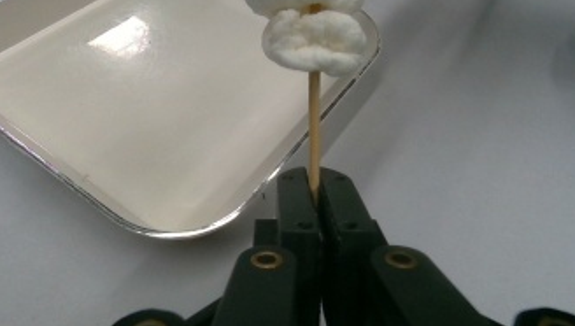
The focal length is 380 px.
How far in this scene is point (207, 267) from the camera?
127 mm

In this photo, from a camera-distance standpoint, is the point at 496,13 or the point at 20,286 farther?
the point at 496,13

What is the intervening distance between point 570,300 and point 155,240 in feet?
0.483

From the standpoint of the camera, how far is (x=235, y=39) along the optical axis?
0.193m

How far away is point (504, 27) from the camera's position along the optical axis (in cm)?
23.0

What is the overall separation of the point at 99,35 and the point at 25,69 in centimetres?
3.7

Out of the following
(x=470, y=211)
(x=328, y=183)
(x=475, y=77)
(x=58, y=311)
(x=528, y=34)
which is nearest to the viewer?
(x=328, y=183)

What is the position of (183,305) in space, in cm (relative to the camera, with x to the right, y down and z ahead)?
(-3.3, 4.6, 11.8)

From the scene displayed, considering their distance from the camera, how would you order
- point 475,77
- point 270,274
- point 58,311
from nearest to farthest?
1. point 270,274
2. point 58,311
3. point 475,77

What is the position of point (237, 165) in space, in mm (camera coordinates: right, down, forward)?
(-20, 1, 150)

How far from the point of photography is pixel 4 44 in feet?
0.552

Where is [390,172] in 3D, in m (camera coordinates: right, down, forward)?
(0.042, 0.004, 0.159)

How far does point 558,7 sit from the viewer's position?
0.249 m

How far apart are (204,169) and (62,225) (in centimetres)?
5.4

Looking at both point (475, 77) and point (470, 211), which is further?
point (475, 77)

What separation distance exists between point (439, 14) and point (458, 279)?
0.163 m

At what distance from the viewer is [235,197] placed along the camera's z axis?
0.141m

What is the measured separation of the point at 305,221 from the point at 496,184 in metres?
0.118

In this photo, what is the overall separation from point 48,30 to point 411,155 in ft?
0.592

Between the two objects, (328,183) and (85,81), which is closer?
(328,183)

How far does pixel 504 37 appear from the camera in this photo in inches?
8.83

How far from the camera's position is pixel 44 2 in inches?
7.01

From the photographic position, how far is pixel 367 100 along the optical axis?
182mm
